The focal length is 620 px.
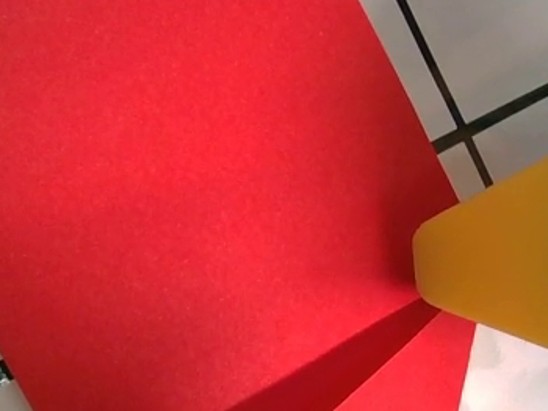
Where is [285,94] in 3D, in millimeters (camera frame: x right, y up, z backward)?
(3, 25, -147)

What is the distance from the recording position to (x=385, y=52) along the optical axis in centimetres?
16.8

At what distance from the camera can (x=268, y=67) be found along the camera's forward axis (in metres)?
0.146

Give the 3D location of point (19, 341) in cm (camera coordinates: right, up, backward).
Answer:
(-4.4, -2.4, -10.4)

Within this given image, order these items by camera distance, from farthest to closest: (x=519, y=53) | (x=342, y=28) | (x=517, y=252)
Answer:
1. (x=519, y=53)
2. (x=342, y=28)
3. (x=517, y=252)

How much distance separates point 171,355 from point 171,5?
7.5 centimetres

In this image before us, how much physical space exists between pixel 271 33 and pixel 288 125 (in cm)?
2.3

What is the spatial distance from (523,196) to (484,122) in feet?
0.307

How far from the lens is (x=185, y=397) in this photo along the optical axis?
115 mm

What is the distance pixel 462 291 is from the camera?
0.113 meters

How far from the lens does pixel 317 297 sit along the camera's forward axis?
136mm

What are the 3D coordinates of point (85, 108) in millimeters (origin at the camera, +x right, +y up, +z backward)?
(-37, 19, -121)

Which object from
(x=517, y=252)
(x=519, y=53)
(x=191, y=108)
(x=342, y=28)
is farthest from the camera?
(x=519, y=53)

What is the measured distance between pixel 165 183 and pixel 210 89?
25mm

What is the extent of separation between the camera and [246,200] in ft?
0.439

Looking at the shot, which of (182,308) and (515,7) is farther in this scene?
(515,7)

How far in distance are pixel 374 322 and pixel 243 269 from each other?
0.113 ft

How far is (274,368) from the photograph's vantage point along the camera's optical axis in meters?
0.126

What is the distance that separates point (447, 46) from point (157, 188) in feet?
0.350

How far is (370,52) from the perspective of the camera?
6.47 inches

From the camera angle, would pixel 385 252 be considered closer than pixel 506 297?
No

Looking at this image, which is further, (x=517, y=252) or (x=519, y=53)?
(x=519, y=53)

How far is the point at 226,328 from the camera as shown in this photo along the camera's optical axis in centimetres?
12.3
